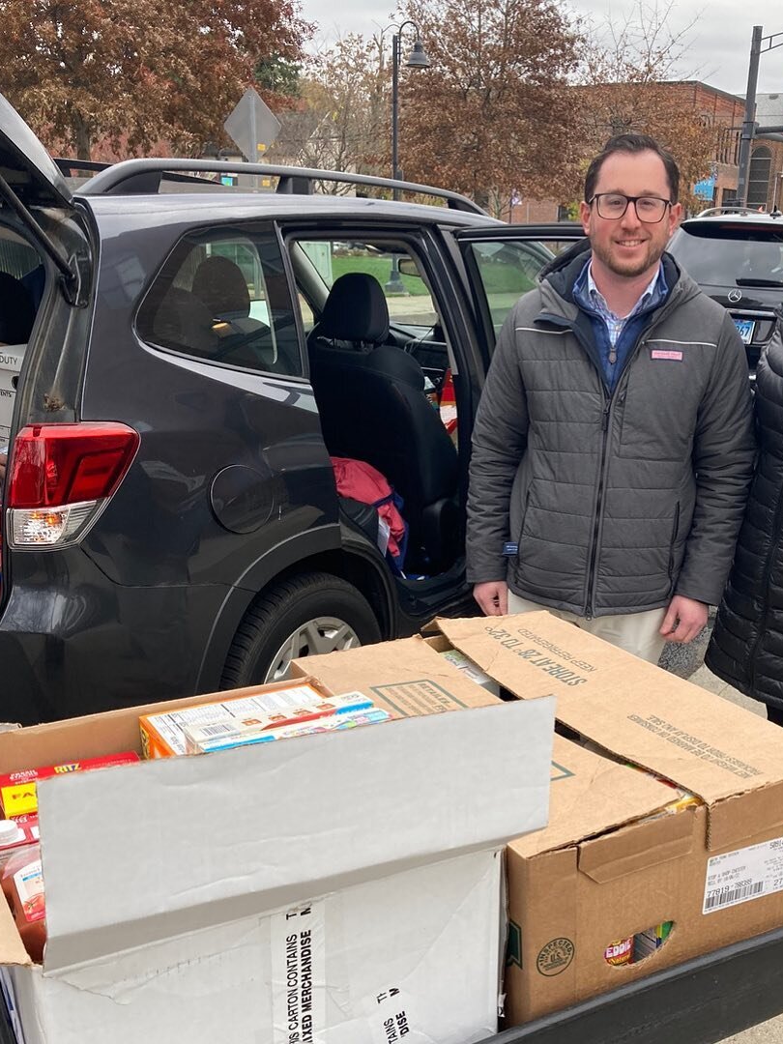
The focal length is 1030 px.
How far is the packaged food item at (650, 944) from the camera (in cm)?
141.3
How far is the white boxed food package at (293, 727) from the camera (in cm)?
133.5
